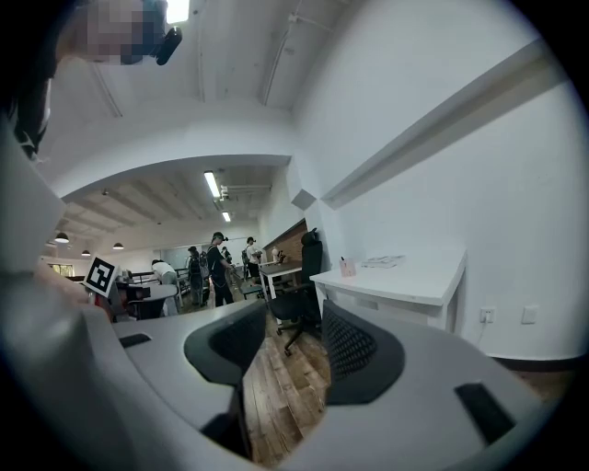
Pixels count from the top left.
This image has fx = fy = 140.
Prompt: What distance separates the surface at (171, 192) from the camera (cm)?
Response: I'd estimate 346.6 cm.

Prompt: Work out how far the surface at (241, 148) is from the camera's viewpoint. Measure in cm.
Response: Somewhere near 145.7 cm.

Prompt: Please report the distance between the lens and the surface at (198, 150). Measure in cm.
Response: 129.0 cm.

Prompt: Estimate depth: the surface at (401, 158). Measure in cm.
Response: I'd estimate 73.9 cm.

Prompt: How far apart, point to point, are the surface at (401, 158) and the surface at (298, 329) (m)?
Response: About 1.736 m.

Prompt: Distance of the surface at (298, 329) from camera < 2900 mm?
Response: Yes

